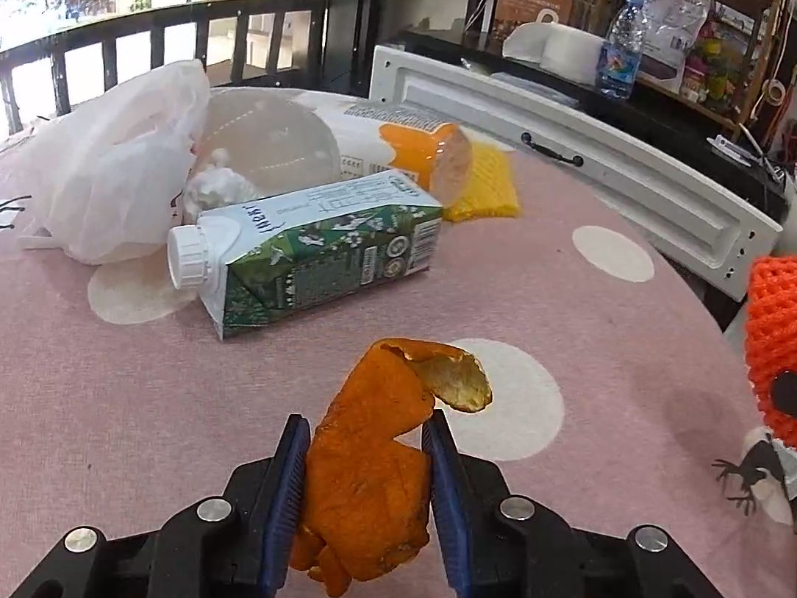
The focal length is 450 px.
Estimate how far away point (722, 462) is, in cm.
17.4
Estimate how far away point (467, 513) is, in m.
0.078
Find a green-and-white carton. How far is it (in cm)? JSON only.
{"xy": [265, 260], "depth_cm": 18.5}
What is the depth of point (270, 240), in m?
0.187
